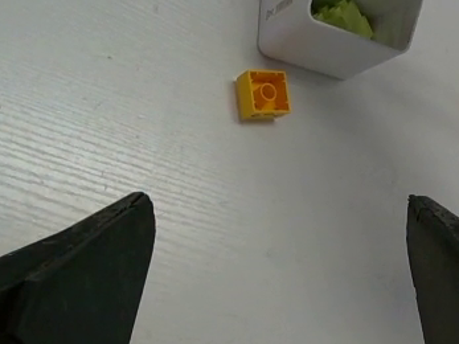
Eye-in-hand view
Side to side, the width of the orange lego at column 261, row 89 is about 38mm.
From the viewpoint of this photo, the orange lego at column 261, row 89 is 375mm away.
